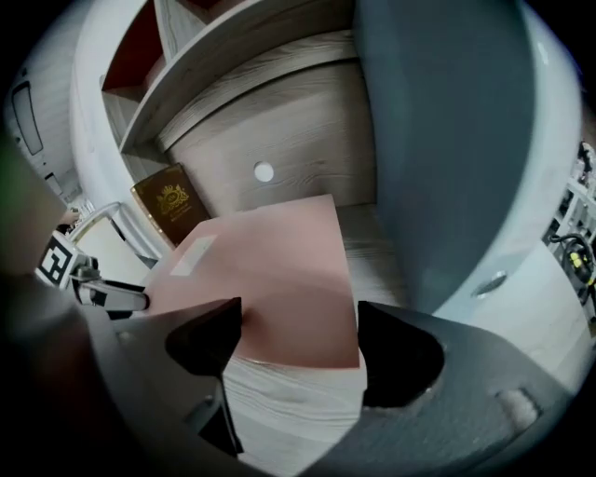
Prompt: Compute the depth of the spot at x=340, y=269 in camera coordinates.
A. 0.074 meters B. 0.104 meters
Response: B.

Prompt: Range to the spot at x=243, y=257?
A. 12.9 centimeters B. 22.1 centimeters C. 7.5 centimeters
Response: A.

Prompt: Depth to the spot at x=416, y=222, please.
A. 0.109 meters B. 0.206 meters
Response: A.

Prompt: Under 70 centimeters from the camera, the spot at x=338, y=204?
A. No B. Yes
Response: B.

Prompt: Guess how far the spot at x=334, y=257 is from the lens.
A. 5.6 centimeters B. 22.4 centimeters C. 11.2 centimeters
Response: C.

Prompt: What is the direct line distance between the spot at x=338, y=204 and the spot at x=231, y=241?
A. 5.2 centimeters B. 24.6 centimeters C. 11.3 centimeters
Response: B.

